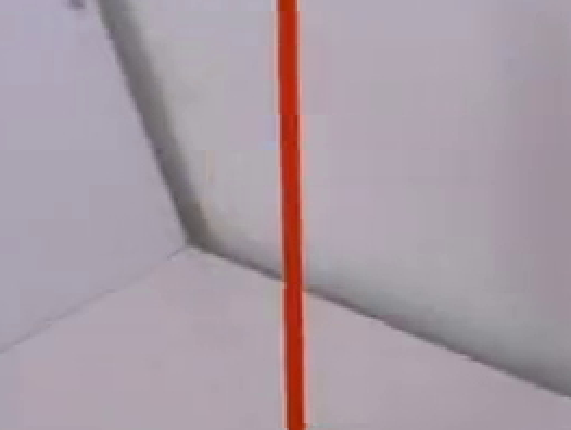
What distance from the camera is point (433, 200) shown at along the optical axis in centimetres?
65.3

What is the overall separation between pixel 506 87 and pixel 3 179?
1.800 ft

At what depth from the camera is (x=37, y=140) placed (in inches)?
35.27

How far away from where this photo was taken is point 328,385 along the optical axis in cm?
68.5

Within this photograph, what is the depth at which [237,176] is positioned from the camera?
89.3cm

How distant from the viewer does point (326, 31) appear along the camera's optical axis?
2.198 feet

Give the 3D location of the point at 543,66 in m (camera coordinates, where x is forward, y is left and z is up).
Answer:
(0.514, -0.156, 0.090)

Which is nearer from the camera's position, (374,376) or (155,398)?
(374,376)

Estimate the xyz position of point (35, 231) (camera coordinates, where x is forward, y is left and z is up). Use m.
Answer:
(0.908, 0.265, -0.018)

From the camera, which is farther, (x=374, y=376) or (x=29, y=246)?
(x=29, y=246)

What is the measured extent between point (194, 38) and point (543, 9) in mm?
423

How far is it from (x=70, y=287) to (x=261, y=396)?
1.100 feet

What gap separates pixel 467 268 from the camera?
652mm

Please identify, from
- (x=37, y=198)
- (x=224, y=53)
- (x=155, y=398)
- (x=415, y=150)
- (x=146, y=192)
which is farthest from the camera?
(x=146, y=192)

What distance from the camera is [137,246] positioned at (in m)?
0.982

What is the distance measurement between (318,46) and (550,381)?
12.42 inches

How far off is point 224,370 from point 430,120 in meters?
0.290

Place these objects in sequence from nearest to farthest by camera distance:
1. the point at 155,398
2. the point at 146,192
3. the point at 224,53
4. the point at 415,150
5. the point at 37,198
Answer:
the point at 415,150, the point at 155,398, the point at 224,53, the point at 37,198, the point at 146,192

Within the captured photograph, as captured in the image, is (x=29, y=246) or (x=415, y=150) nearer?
(x=415, y=150)

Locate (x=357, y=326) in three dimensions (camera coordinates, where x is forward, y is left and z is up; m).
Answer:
(0.754, -0.064, -0.099)

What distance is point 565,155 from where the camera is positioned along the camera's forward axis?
528 millimetres

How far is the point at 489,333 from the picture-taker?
664 mm

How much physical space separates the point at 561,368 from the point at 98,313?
1.661 feet
